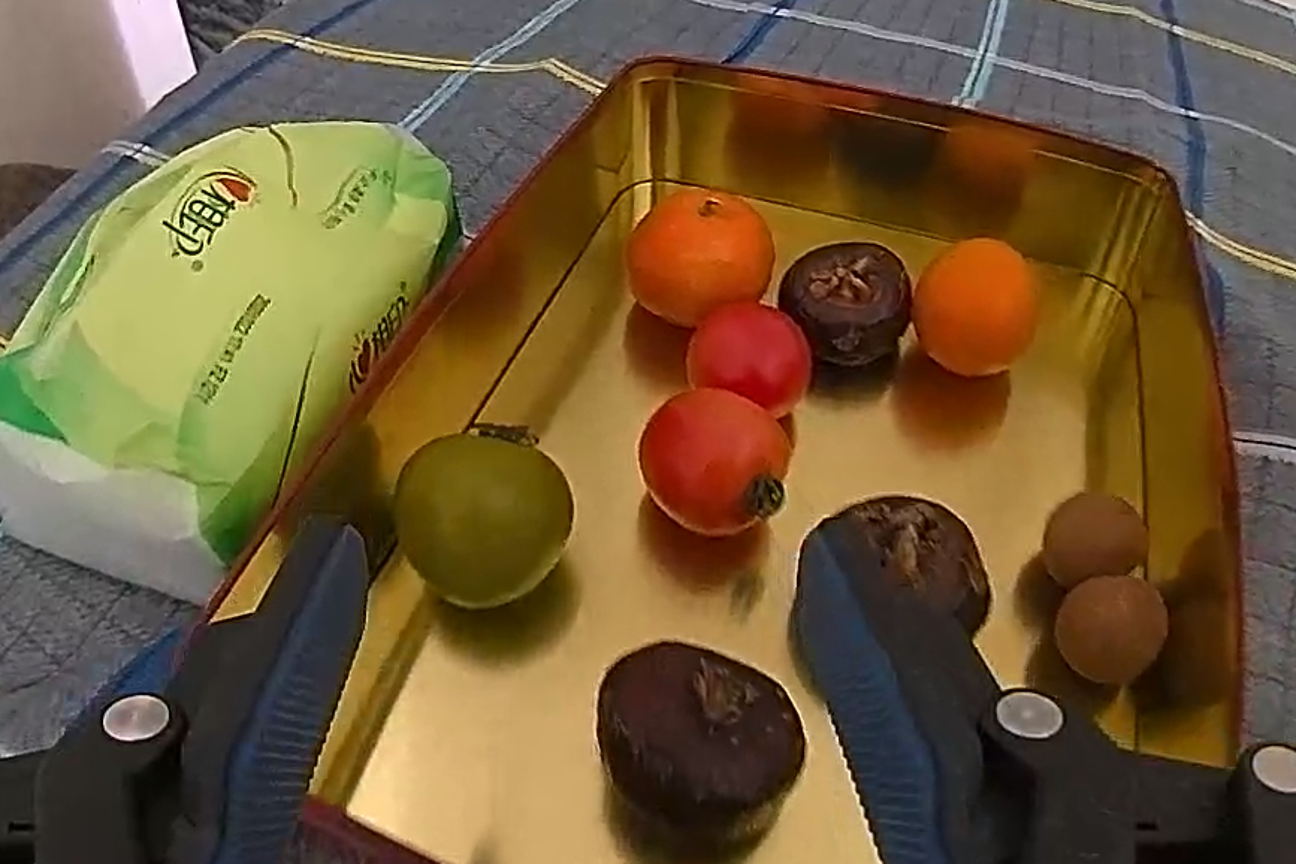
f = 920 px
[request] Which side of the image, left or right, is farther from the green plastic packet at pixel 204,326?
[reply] right
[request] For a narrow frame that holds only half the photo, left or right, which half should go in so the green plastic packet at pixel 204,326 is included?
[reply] left
